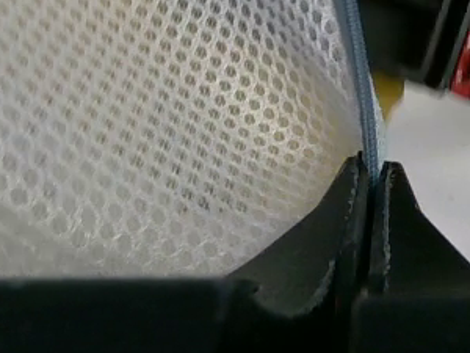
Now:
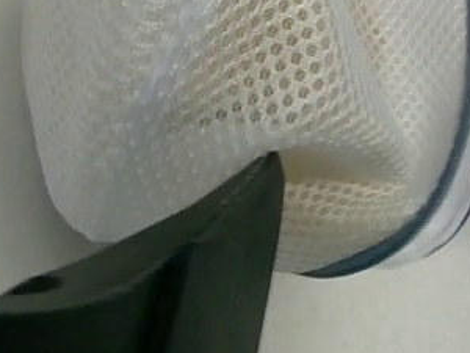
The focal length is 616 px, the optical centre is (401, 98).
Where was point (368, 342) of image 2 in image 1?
hidden
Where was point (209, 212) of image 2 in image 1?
on the gripper
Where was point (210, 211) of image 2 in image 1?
on the gripper
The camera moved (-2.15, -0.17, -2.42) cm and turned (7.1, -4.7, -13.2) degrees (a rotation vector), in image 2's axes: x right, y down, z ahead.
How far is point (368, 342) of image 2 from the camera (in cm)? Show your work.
Match in image 1: hidden, so can't triangulate
Depth by eye ≈ 33.4 cm
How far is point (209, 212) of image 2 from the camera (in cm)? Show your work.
Match in image 1: it moves with the camera, so can't triangulate
Depth by eye ≈ 10.6 cm
